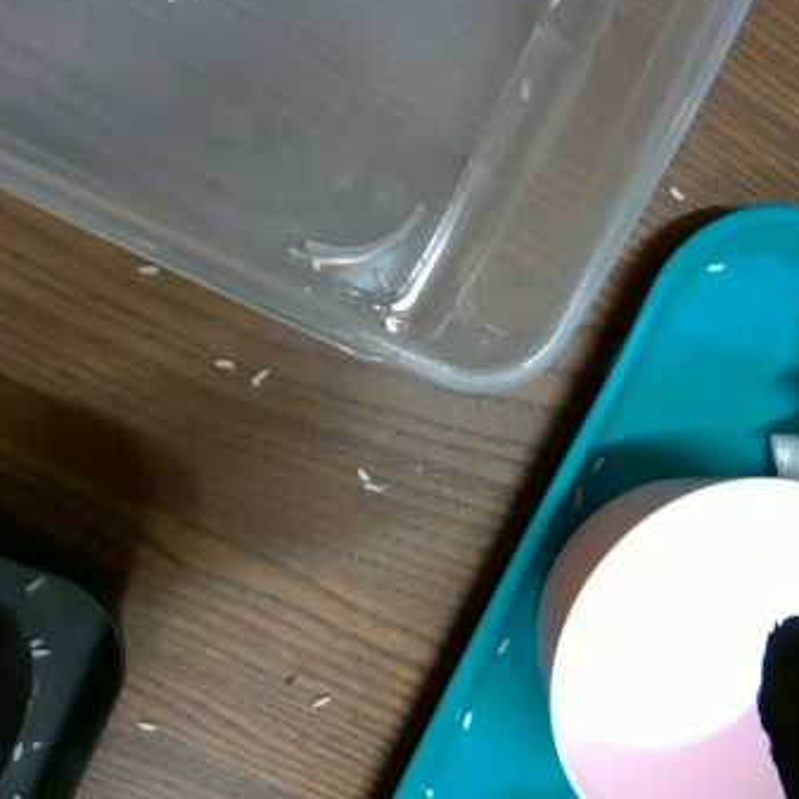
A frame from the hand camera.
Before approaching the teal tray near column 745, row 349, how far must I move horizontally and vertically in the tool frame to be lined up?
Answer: right: 4.7 in, down: 1.4 in
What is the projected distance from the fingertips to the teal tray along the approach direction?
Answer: 6.7 in
